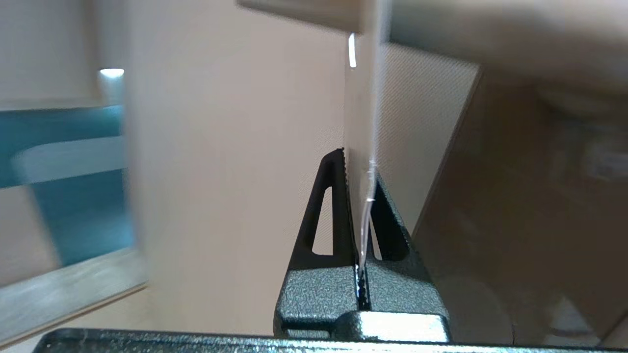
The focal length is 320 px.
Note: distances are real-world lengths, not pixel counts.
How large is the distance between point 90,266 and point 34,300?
186 millimetres

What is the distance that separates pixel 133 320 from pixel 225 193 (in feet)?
3.14

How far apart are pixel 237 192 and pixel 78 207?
1.48 metres

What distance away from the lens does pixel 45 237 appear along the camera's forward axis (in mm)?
1252

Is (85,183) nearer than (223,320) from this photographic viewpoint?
No

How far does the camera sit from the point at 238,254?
0.34 meters

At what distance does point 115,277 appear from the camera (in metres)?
1.15

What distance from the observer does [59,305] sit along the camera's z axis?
1005 mm

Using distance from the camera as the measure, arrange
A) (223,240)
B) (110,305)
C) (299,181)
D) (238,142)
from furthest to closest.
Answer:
(110,305), (223,240), (238,142), (299,181)

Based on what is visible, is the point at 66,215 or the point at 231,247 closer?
the point at 231,247

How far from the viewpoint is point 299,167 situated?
9.30 inches

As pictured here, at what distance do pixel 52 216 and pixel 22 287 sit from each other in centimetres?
40.4

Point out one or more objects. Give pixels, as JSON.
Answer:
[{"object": "sign", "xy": [362, 122]}]

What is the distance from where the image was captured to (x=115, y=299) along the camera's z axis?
1.08 meters

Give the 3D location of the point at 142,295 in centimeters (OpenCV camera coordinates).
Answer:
(-60.4, 41.0, 110.1)

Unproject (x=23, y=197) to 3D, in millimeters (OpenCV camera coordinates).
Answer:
(-1316, 88, 1421)

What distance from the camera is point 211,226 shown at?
0.40 meters

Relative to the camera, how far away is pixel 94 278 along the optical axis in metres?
1.14
